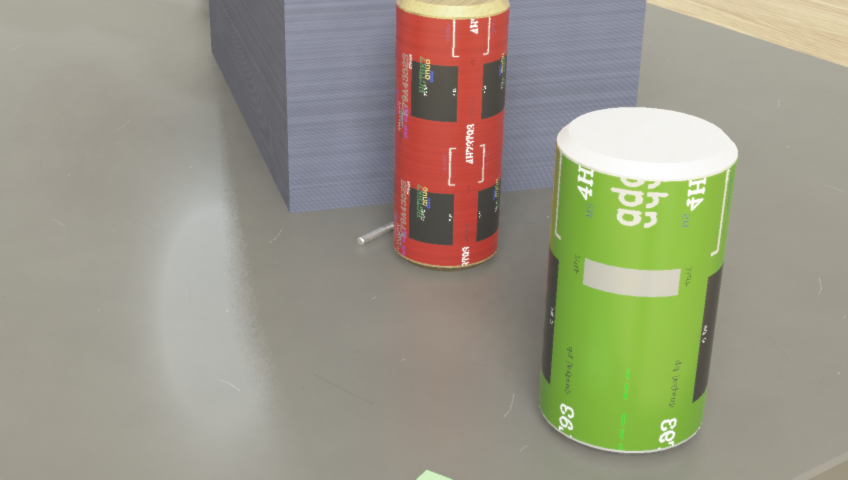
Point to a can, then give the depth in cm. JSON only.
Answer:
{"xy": [449, 130], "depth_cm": 61.0}

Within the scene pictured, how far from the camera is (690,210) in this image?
459 mm

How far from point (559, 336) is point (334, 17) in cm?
24.6

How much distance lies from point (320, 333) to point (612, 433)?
0.499 feet

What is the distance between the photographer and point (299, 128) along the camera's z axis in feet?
2.25

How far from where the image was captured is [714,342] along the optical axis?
587 millimetres

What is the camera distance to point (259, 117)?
2.538 feet

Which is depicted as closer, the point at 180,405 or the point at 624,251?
the point at 624,251

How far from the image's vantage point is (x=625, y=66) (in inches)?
28.58

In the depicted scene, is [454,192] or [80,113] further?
[80,113]

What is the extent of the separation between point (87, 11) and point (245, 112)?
296 millimetres

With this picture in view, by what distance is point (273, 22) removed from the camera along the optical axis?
0.69 m

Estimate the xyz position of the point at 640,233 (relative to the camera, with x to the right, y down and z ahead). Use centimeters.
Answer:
(7.6, -0.2, 46.1)

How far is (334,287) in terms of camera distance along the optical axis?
0.63 metres

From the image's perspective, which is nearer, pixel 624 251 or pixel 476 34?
pixel 624 251

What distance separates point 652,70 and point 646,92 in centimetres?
5.1

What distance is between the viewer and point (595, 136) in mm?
476

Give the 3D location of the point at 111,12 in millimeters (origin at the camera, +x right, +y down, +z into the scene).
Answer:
(-252, -184, 1054)
